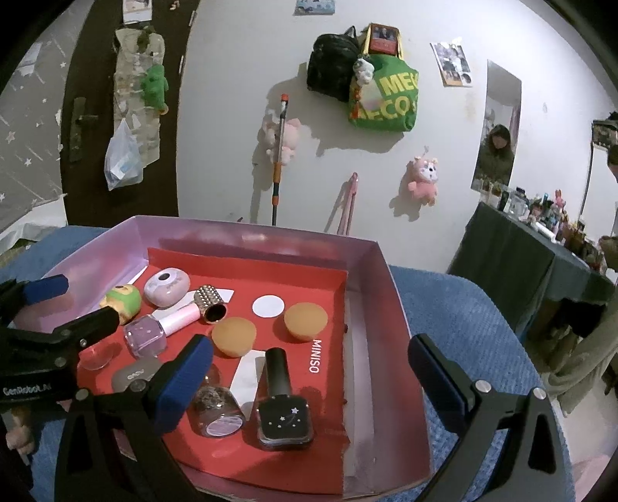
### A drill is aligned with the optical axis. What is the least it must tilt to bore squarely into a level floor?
63°.

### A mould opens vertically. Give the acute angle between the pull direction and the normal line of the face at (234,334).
4°.

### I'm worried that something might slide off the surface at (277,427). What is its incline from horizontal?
3°.

